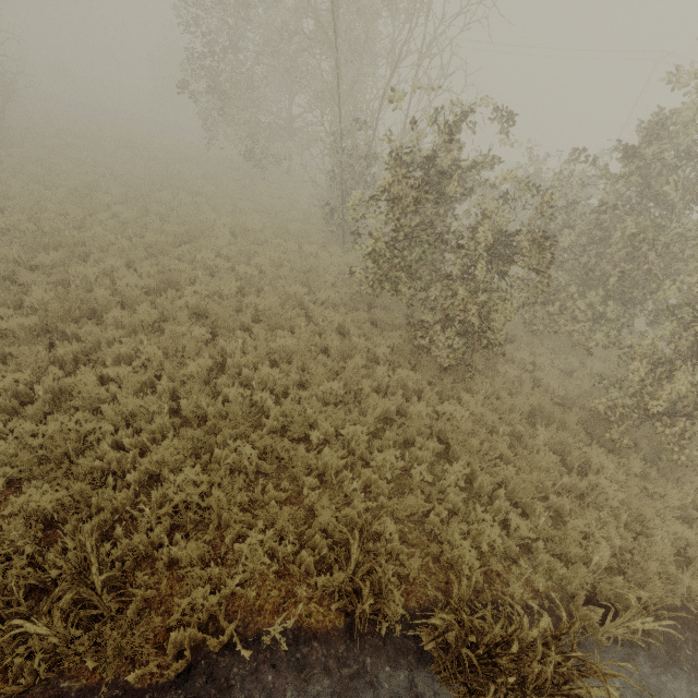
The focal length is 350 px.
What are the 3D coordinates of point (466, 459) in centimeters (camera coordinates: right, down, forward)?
(204, 193, 608)

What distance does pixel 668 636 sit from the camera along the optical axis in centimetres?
471

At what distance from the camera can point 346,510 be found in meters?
5.11

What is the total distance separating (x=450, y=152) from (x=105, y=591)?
8.24 metres

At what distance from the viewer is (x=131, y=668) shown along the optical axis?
359cm

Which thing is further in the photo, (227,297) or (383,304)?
(383,304)

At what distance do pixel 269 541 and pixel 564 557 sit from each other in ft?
14.6

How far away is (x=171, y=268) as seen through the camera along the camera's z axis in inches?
398

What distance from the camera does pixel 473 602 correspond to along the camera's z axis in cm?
462

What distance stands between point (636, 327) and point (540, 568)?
10810 millimetres

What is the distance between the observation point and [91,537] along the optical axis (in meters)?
4.44

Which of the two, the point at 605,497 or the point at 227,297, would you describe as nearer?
the point at 605,497

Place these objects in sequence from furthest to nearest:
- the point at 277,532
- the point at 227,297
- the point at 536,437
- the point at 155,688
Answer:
the point at 227,297 > the point at 536,437 > the point at 277,532 > the point at 155,688

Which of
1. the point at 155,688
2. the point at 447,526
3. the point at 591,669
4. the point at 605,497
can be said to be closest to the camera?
the point at 591,669

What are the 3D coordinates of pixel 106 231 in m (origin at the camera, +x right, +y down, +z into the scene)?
(-7.83, -3.78, 11.27)

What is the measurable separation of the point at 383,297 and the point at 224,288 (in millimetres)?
4586

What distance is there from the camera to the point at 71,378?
6008 millimetres

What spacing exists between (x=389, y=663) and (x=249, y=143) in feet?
67.8

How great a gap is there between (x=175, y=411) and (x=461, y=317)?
5713 millimetres

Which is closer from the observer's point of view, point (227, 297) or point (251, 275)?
point (227, 297)

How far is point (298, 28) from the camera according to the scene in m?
17.7

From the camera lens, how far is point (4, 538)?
4.05 m
